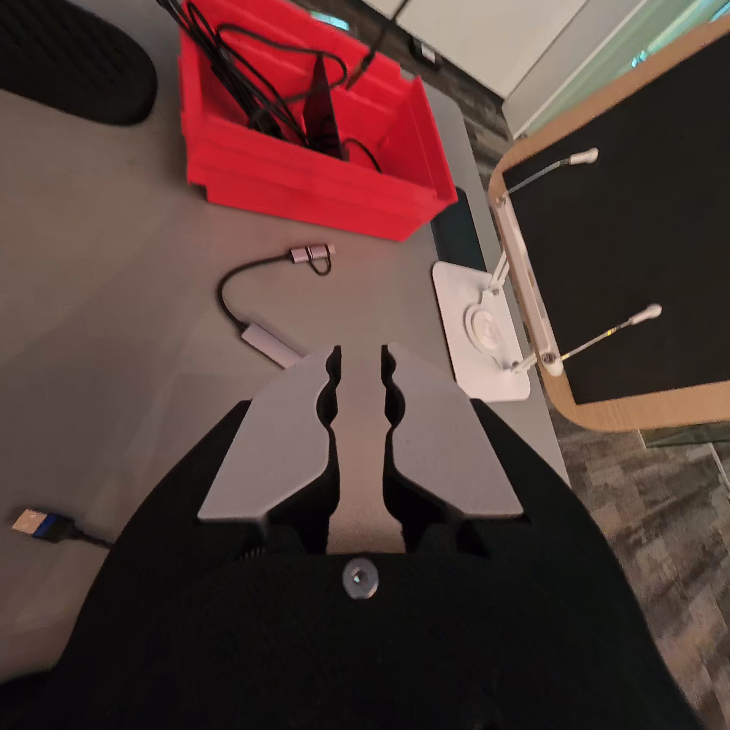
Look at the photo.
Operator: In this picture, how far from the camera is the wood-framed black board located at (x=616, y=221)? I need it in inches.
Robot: 11.7 inches.
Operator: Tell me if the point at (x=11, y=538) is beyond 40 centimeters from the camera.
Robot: No.
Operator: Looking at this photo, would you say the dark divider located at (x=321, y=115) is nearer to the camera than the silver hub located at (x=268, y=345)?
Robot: No.
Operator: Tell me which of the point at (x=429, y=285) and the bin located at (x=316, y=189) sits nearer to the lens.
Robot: The bin located at (x=316, y=189).
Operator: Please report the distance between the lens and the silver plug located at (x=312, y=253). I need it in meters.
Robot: 0.366 meters.
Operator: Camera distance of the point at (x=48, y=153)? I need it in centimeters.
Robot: 27.3 centimeters.
